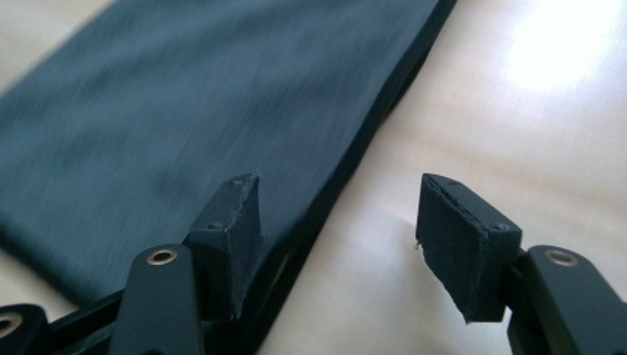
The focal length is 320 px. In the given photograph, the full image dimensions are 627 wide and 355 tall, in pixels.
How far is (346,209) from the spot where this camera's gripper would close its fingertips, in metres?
0.02

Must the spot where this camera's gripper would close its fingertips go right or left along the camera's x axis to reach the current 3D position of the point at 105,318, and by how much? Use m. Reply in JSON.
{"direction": "left", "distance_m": 0.050}

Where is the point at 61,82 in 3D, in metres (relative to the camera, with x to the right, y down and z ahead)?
(-0.143, -0.055, 0.182)

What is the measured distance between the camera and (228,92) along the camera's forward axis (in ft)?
0.54

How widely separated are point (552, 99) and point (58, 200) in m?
0.22

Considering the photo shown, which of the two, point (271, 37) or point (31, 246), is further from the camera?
point (271, 37)

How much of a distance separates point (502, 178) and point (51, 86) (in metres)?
0.24

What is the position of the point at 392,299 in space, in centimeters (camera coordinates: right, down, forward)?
(2.9, 4.3, 11.4)

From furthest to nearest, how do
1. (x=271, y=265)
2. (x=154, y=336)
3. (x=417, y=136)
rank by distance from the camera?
(x=417, y=136) → (x=271, y=265) → (x=154, y=336)

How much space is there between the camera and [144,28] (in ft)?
0.64

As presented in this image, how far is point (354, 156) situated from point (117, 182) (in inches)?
4.26

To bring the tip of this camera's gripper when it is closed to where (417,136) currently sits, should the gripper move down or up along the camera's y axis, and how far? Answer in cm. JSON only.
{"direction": "up", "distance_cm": 2.7}

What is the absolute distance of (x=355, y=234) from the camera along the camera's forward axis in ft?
0.42

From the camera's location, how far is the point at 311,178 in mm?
126

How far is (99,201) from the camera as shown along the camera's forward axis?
0.459 ft

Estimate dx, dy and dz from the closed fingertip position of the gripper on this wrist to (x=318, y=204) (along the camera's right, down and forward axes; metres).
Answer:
(-0.007, 0.002, 0.007)

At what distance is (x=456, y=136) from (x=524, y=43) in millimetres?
67

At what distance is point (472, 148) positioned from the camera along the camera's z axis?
0.13 metres

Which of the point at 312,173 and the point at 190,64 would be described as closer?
the point at 312,173

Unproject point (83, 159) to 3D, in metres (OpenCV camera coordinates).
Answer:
(-0.113, -0.010, 0.157)

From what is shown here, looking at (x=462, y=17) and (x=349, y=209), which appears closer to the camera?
(x=349, y=209)

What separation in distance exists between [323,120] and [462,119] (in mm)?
61

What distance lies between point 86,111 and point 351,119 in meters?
0.14

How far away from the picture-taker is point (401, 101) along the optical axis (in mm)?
152

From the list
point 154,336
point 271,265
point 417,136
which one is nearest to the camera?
point 154,336

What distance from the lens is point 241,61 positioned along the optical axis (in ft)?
0.56

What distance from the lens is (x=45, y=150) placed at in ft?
0.53
